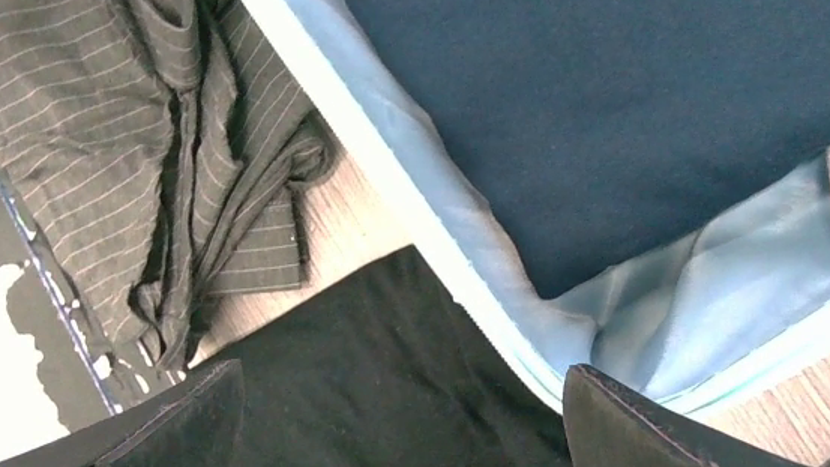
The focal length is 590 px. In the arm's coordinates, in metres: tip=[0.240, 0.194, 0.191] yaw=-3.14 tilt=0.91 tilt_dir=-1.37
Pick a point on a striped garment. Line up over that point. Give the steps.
Striped garment: at (155, 137)
Where the gripper would land: (473, 346)
Error right in the image ≈ -0.185 m
Error up in the image ≈ 0.117 m
Image right, in the arm's axes = (cos(yaw), sin(yaw)) = (cos(-3.14), sin(-3.14)) = (-1.000, -0.002)
Image up, in the arm's axes = (-sin(yaw), cos(yaw)) = (0.002, -1.000)
Move = error right · image right + error up · image up = -0.185 · (-1.000, -0.002) + 0.117 · (0.002, -1.000) = (0.185, -0.117) m
New position = tip + move = (0.240, 0.194) + (0.185, -0.117) = (0.425, 0.077) m
Length of the move = √(0.185² + (-0.117)²) = 0.219 m
Lined up already (within 0.02 m)? 0.219 ≥ 0.02, so no
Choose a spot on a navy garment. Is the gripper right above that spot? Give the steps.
Navy garment: at (619, 87)
Where the gripper would land: (473, 346)
Error right in the image ≈ 0.061 m
Error up in the image ≈ 0.100 m
Image right, in the arm's axes = (cos(yaw), sin(yaw)) = (cos(-3.14), sin(-3.14)) = (-1.000, -0.002)
Image up, in the arm's axes = (-sin(yaw), cos(yaw)) = (0.002, -1.000)
Move = error right · image right + error up · image up = 0.061 · (-1.000, -0.002) + 0.100 · (0.002, -1.000) = (-0.061, -0.100) m
New position = tip + move = (0.240, 0.194) + (-0.061, -0.100) = (0.179, 0.094) m
Length of the move = √((-0.061)² + (-0.100)²) = 0.117 m
Lined up (within 0.02 m)? 0.117 ≥ 0.02, so no
